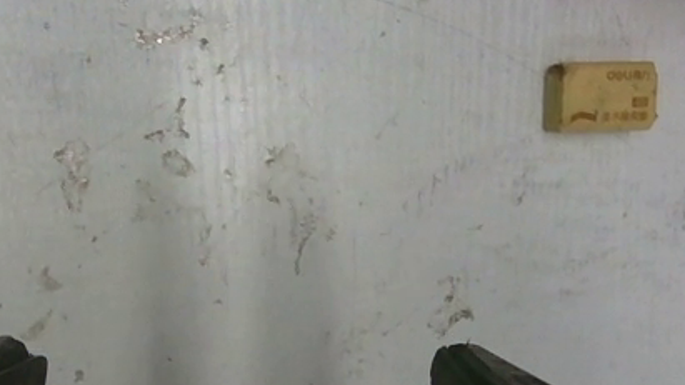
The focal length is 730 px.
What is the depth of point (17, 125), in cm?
22.2
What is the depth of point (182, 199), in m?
0.232
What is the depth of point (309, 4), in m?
0.226
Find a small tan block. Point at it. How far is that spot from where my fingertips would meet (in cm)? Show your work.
Where the fingertips would meet: at (233, 357), depth ≈ 14.9 cm
Small tan block: at (600, 95), depth ≈ 22.9 cm
Ahead = object depth − fingertip depth = 22.9 − 14.9 = 8.0 cm
Right of the fingertips ≈ 11.5 cm
Down from the fingertips ≈ -7.3 cm
Total distance = √(ahead² + right² + down²) = √(8.0² + 11.5² + (-7.3)²) = 15.8 cm
